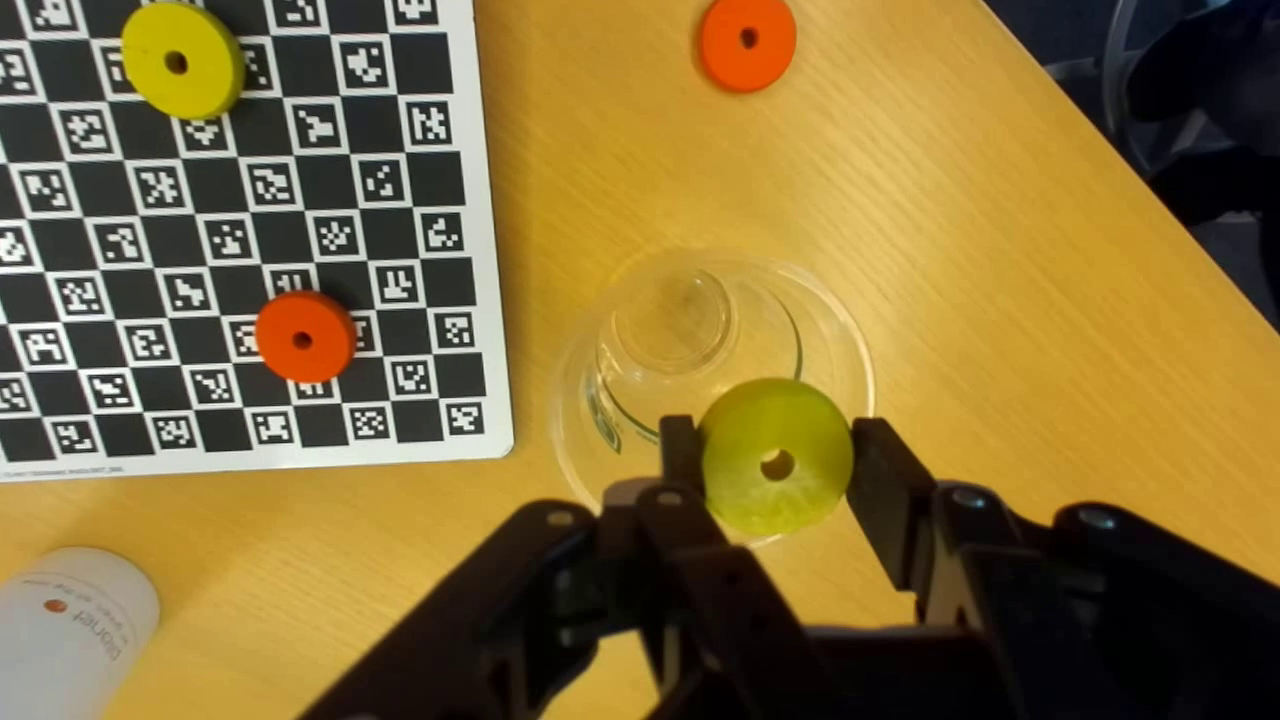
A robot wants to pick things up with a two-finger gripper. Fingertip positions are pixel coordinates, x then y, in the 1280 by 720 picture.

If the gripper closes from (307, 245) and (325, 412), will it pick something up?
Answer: Yes

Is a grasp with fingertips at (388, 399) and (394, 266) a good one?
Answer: No

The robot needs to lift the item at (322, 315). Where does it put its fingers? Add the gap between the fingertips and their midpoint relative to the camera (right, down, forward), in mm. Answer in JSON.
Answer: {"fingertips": [[249, 278], [368, 381]], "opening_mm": 59, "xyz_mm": [-132, -13, 291]}

